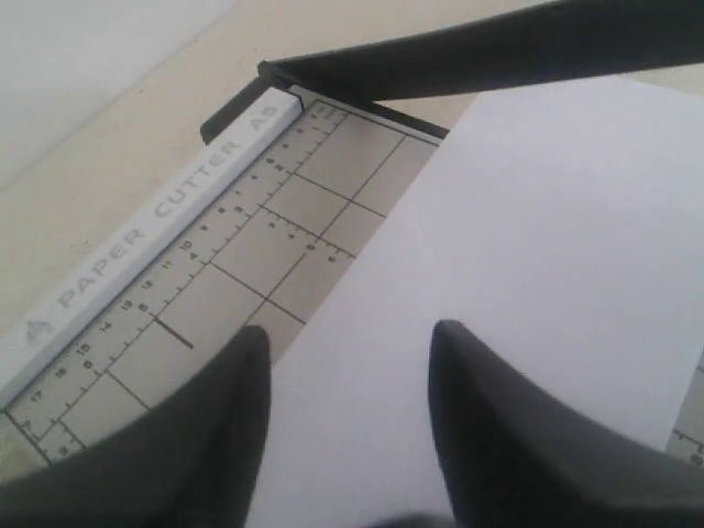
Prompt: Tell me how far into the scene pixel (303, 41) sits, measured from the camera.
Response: The camera is 350 mm from pixel (303, 41).

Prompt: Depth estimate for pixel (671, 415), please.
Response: The depth is 151 mm.

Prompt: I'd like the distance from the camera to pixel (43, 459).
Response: Depth: 173 mm.

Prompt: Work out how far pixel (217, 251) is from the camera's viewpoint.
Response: It's 210 mm away.

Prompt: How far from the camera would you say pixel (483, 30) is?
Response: It's roughly 177 mm from the lens.

